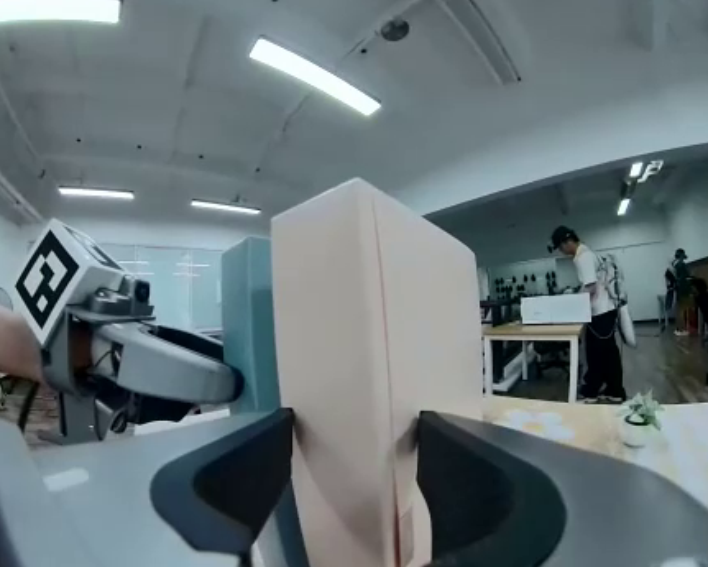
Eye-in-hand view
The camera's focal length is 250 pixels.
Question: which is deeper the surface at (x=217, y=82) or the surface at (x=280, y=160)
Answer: Given the surface at (x=217, y=82) and the surface at (x=280, y=160), the farther one from the lens is the surface at (x=280, y=160).

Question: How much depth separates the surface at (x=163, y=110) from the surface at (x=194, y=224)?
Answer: The surface at (x=194, y=224) is more remote from the camera than the surface at (x=163, y=110) by 204 cm.

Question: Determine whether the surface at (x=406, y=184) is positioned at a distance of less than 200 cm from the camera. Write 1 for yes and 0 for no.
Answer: 0

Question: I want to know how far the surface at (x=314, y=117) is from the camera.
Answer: The depth of the surface at (x=314, y=117) is 302 cm.

